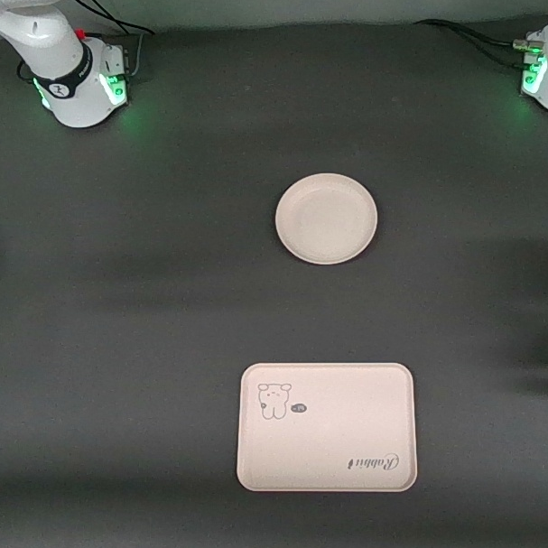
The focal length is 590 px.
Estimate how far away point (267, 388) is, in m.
1.053
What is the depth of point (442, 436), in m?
1.013
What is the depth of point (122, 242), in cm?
116.8
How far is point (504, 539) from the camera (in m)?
0.951
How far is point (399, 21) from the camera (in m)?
1.330
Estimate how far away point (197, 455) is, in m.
1.019
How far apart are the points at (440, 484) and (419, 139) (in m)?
0.680
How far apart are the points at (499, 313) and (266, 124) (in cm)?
61.2
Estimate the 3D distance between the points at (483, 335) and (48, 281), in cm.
83.5
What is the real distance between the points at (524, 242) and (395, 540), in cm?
59.2
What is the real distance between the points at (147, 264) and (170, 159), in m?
0.240
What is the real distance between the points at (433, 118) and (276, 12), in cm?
43.7
